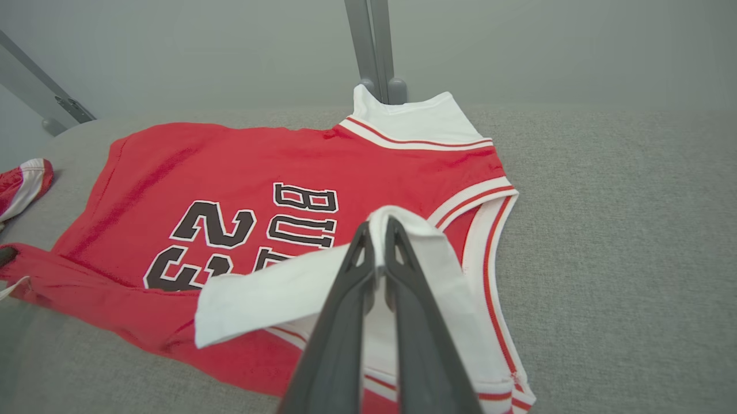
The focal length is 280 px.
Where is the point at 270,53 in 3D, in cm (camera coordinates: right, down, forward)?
(-20.9, -33.1, 61.0)

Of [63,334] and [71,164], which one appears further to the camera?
[71,164]

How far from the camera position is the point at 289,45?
0.588m

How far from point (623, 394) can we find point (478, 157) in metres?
0.190

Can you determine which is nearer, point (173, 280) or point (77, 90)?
point (173, 280)

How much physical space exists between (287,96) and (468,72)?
0.422 meters

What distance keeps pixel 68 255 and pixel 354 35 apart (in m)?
0.540

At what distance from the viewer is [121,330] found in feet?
0.641

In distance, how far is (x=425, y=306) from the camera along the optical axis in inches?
2.68

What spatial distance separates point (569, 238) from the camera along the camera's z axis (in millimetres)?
208

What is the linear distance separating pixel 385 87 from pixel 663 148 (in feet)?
1.601

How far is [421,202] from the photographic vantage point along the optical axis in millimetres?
239

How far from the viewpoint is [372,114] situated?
1.060ft

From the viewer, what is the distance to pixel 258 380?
175 millimetres

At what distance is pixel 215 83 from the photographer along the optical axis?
709mm

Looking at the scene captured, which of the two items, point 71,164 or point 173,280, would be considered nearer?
point 173,280

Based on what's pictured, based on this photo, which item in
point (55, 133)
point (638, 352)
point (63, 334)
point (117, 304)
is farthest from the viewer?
point (55, 133)

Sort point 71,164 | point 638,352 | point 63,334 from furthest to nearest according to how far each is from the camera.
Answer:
1. point 71,164
2. point 63,334
3. point 638,352

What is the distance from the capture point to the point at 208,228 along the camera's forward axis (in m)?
0.259

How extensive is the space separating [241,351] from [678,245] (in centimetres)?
31.1

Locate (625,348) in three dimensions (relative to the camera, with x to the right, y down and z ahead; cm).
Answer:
(15.6, 8.6, 16.4)

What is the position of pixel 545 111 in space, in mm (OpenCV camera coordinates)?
(196, -104, 308)

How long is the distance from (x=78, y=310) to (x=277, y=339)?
168 mm
